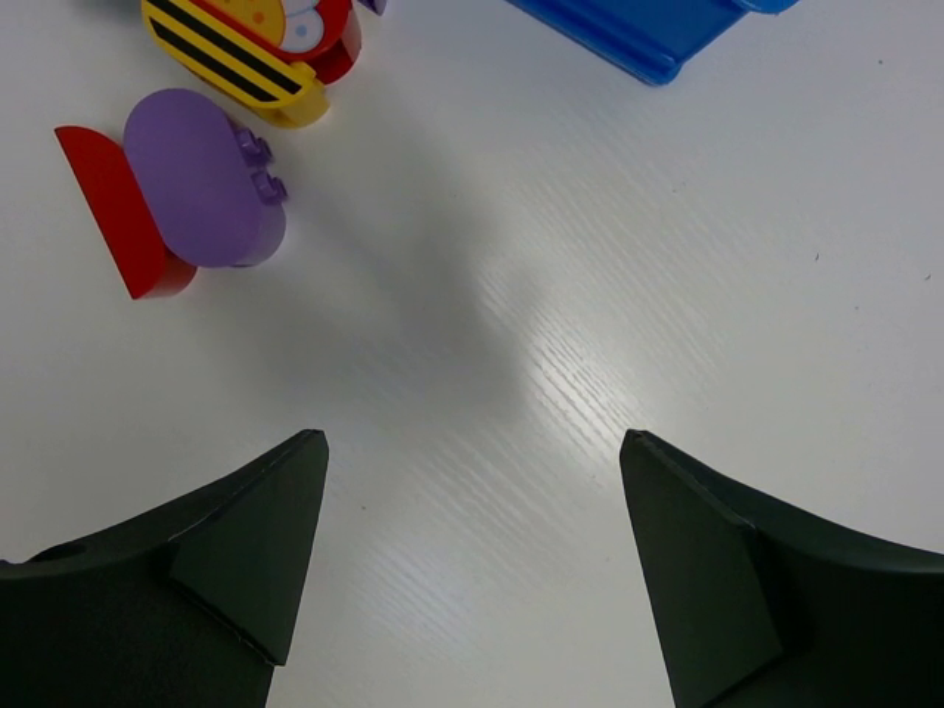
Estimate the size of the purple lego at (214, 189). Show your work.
True size ≈ 6.4 cm
Opposite edges: (171, 89), (246, 264)
Size in pixels = √((246 - 171)² + (264 - 89)²) = 190 px
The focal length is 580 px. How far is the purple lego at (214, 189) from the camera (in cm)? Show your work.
Depth = focal length × true size / size in pixels = 580 × 6.4 / 190 = 19.5 cm
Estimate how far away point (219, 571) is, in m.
0.089
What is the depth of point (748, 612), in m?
0.081
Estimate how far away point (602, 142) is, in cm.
24.0
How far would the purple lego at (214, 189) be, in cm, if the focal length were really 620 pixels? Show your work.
Depth = focal length × true size / size in pixels = 620 × 6.4 / 190 = 20.9 cm
